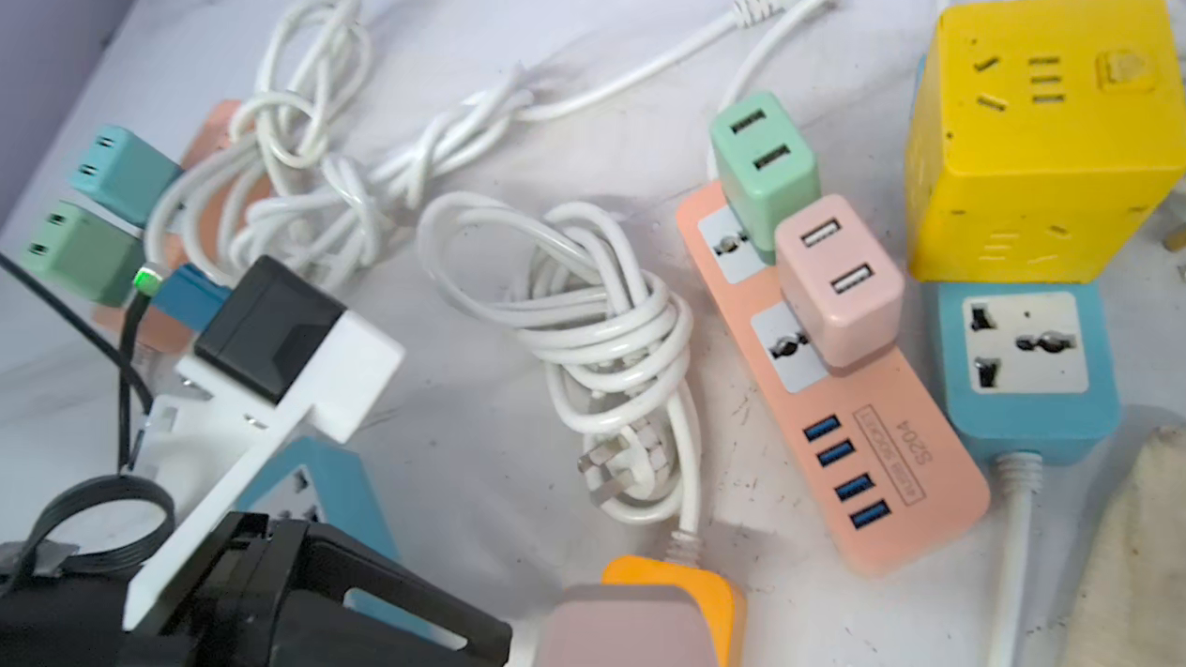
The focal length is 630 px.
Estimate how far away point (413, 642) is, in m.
0.18
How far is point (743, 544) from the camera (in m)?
0.25
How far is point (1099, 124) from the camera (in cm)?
16.9
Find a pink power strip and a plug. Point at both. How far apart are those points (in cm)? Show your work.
Pink power strip: pixel (889, 469), depth ≈ 21.2 cm
Plug: pixel (839, 274), depth ≈ 19.3 cm
Offset across the image ≈ 6.3 cm
Depth offset = 21.2 − 19.3 = 1.9 cm
Straight-line distance = √(offset across the image² + depth offset²) = √(6.3² + 1.9²) = 6.6 cm
